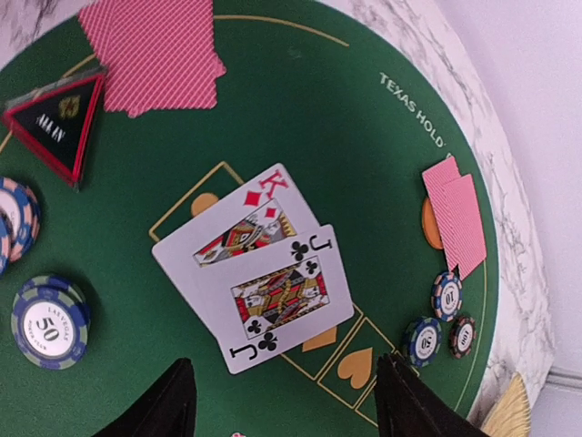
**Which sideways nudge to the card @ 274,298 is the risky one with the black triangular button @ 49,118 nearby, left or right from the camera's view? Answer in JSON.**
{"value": "left"}

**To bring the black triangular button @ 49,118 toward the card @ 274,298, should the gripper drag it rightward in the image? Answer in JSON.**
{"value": "yes"}

